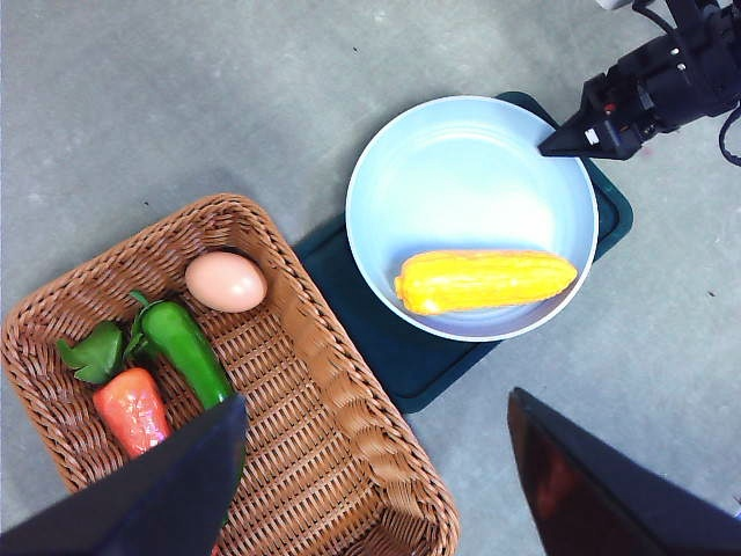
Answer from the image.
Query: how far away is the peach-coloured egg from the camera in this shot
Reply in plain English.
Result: Roughly 37.9 centimeters from the viewpoint.
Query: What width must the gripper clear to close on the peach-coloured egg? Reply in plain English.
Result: Maybe 5.8 centimeters.
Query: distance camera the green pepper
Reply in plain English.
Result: It's roughly 37.4 centimeters from the lens.
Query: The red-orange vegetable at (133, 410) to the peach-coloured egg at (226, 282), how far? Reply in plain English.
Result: It comes to 10.6 centimeters.
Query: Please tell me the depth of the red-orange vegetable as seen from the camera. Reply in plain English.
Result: Approximately 35.8 centimeters.
